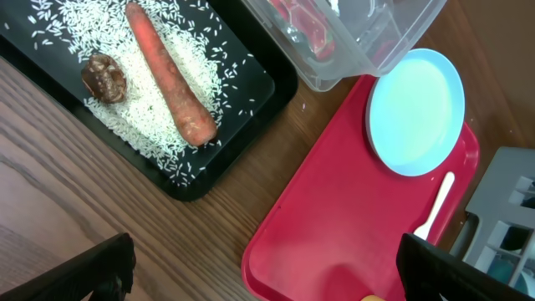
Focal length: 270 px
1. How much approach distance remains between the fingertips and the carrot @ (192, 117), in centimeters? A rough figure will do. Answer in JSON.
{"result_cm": 18}
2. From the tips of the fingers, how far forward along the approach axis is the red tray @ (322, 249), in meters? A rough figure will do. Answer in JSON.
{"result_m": 0.21}
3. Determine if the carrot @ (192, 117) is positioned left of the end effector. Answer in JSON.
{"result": true}
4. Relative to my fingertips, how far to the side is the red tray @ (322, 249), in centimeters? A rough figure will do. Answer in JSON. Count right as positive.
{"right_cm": 8}
